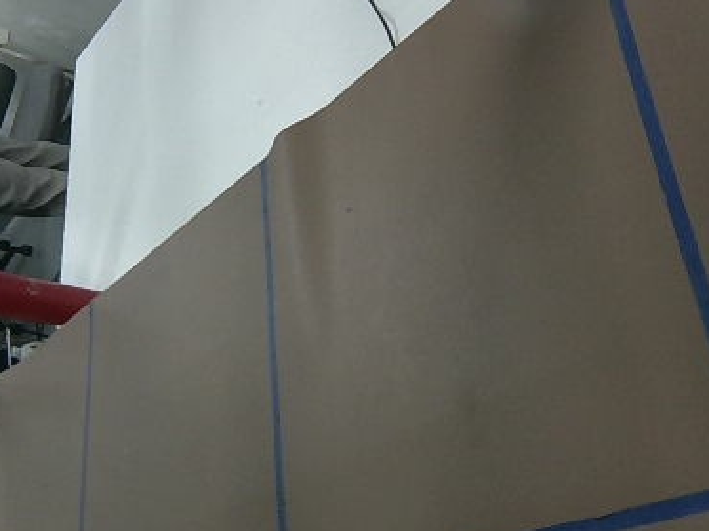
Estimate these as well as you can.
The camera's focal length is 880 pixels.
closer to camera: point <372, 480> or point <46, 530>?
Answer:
Point <372, 480> is closer to the camera.
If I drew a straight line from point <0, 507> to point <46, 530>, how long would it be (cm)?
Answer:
Somewhere around 18.9 cm.
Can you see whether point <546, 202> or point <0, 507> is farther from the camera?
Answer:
Point <0, 507> is further away.
